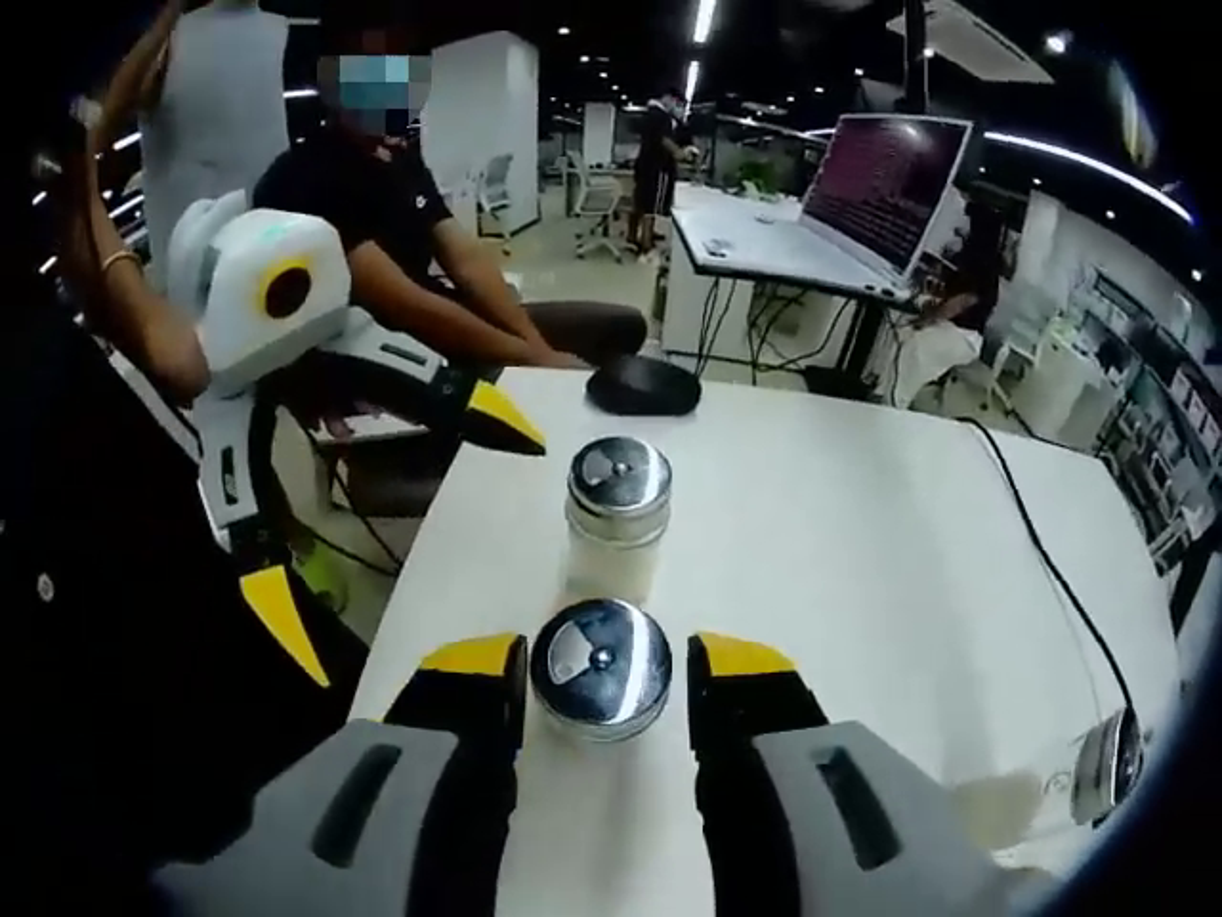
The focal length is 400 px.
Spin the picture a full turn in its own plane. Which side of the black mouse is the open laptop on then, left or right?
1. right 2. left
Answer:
1
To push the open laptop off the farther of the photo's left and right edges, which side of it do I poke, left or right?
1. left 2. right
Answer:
2
